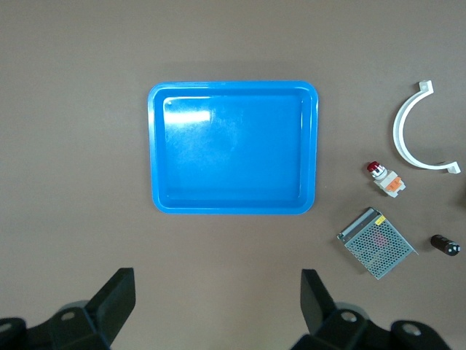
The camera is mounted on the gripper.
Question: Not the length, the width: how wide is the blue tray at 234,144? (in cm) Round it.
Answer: 33

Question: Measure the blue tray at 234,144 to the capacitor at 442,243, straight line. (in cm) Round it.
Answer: 48

